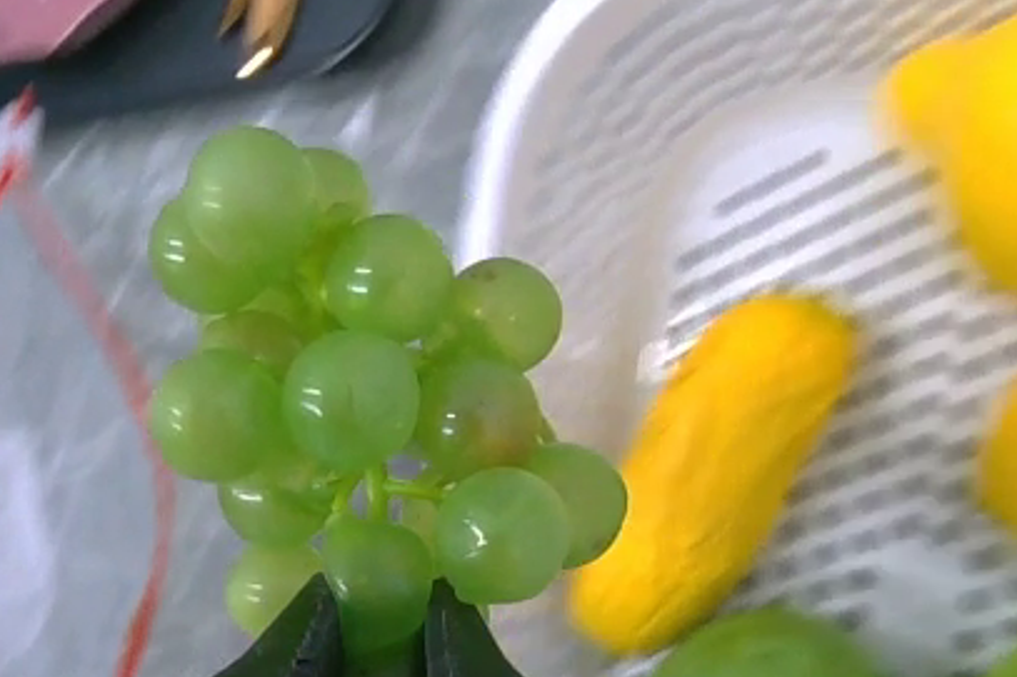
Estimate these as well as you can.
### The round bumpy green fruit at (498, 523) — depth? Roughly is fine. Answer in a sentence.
From the viewpoint of this photo, the round bumpy green fruit at (498, 523) is 5 in away.

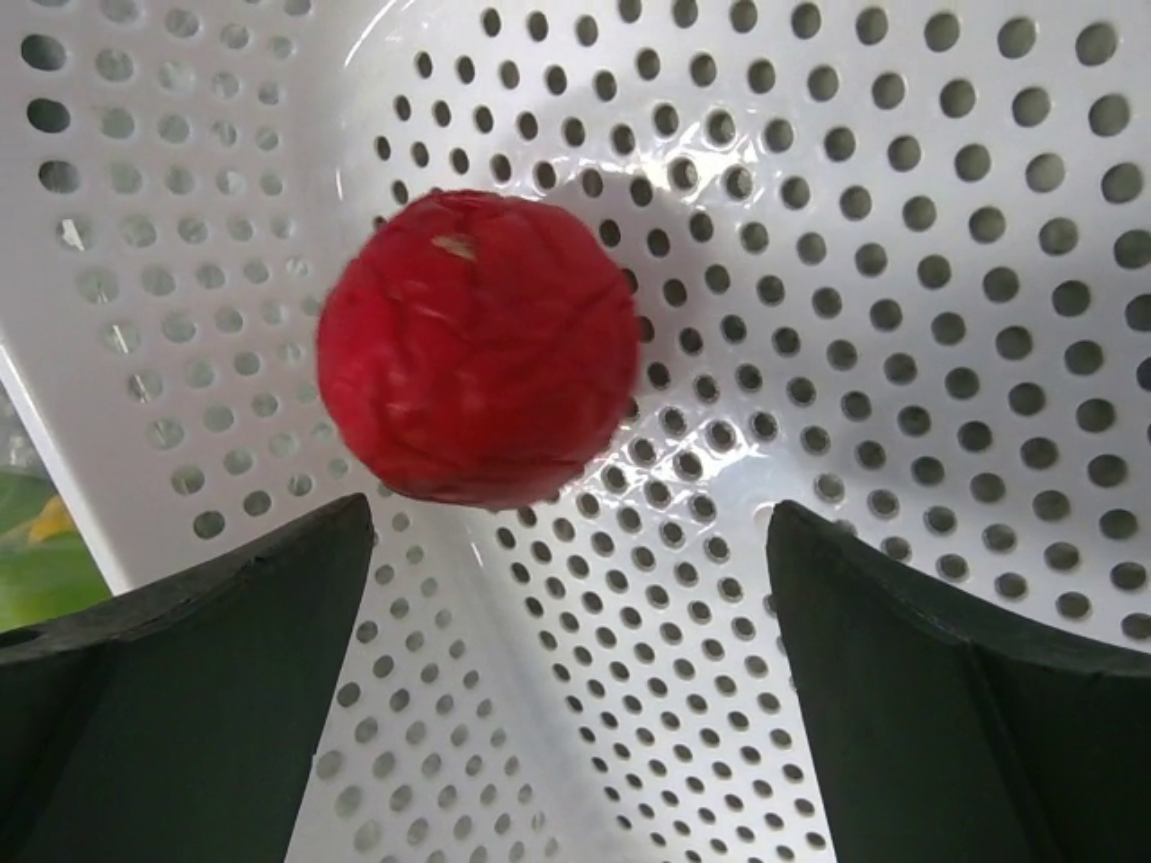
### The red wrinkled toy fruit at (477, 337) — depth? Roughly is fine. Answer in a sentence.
From the viewpoint of this photo, the red wrinkled toy fruit at (477, 337) is 5 in away.

